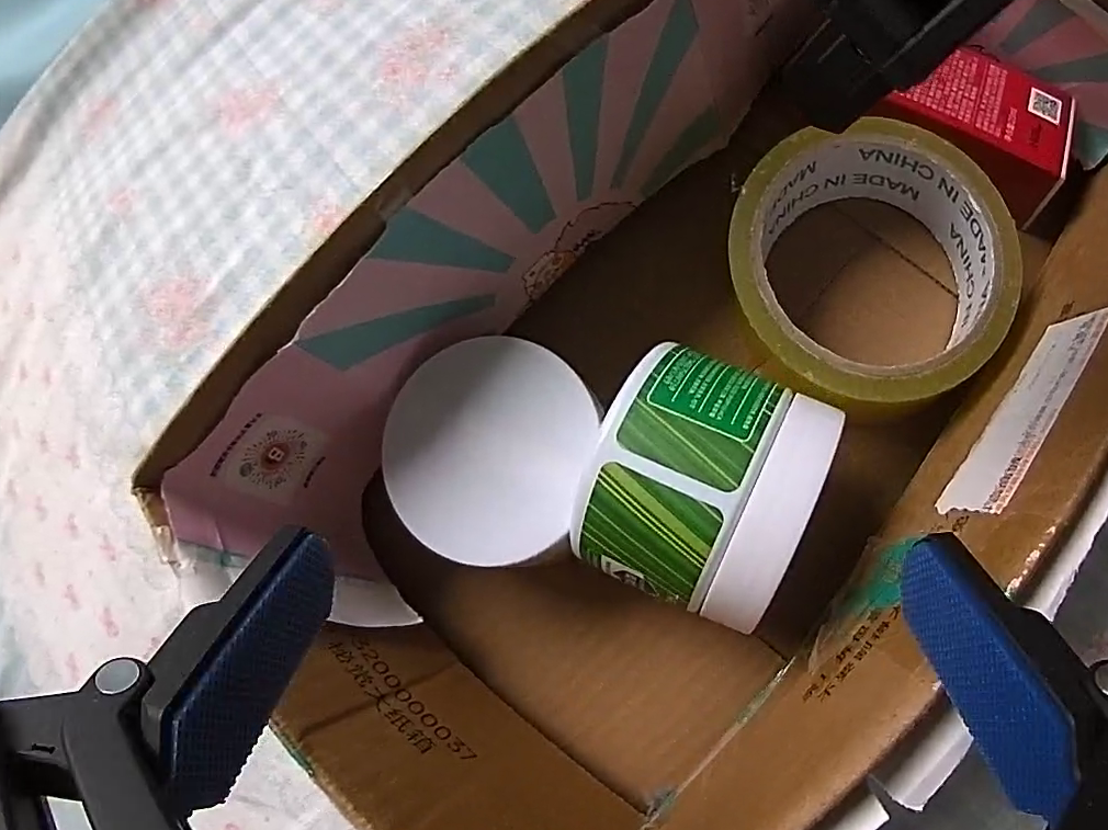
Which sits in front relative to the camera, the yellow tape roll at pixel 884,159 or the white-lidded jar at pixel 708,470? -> The white-lidded jar.
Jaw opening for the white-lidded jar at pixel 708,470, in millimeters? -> 57mm.
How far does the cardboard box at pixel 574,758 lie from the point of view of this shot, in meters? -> 0.203m.
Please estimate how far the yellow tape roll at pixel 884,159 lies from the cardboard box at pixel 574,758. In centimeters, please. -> 23.2cm.
